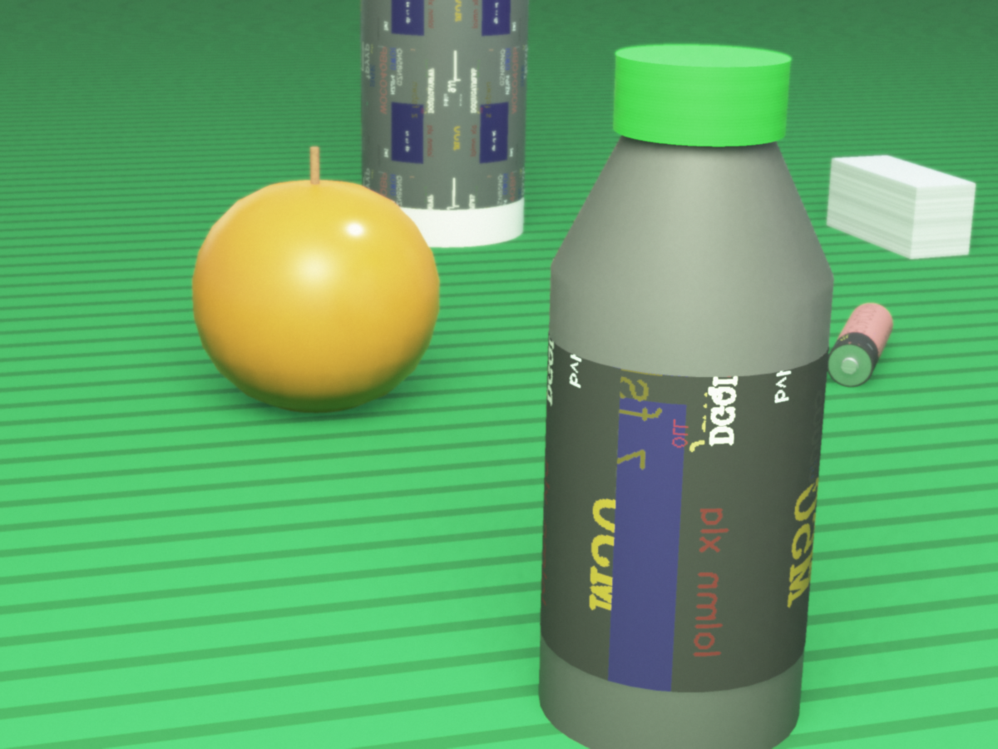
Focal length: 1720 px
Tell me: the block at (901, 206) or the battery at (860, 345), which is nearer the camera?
The battery

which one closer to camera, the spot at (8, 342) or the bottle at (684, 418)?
The bottle at (684, 418)

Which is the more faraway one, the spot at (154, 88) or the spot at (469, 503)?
The spot at (154, 88)

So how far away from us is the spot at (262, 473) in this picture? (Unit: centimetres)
44.7 cm

